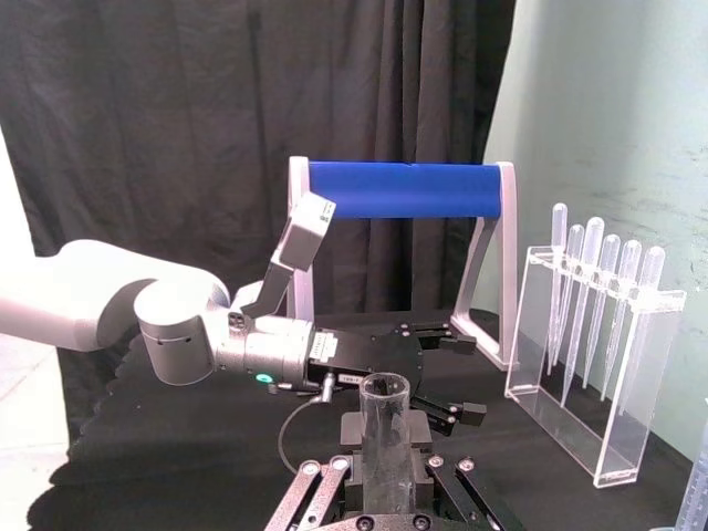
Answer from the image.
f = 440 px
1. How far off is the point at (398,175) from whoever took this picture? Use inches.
22.1 inches
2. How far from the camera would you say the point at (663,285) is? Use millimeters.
792 millimeters
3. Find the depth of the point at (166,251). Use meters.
1.263 meters
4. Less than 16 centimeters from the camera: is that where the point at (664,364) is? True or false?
false
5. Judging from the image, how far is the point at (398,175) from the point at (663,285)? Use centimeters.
57.6 centimeters
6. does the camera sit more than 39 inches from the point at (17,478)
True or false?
true
